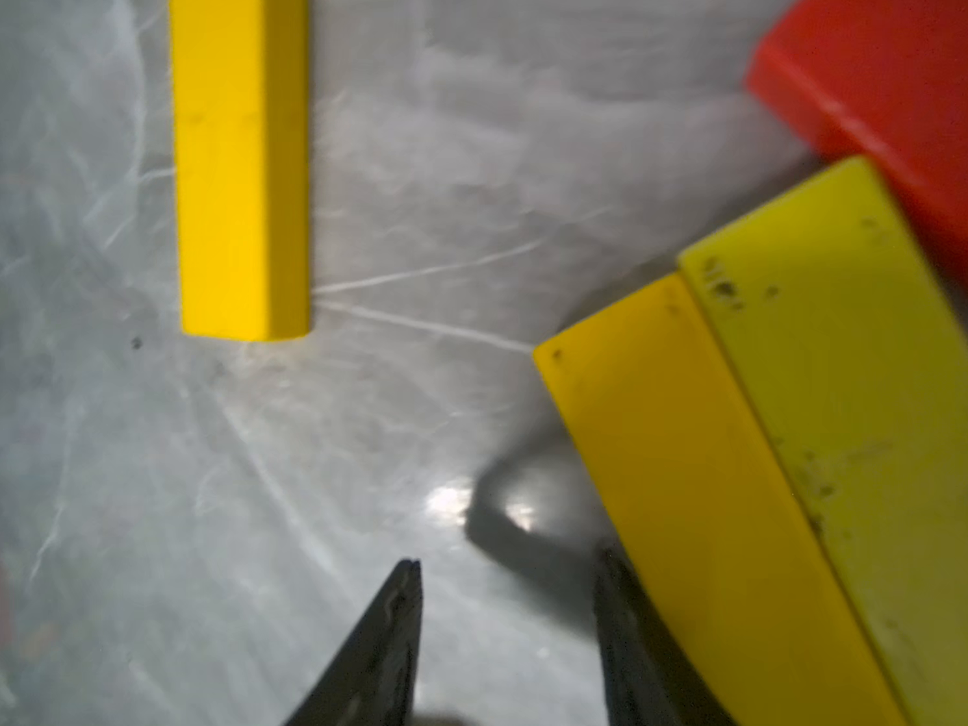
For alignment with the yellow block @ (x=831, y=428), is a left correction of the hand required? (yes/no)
no
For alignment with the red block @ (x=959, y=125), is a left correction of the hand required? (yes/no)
no
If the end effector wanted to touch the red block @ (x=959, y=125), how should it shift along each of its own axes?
right: 6.5 cm, up: 8.5 cm, forward: 0.5 cm
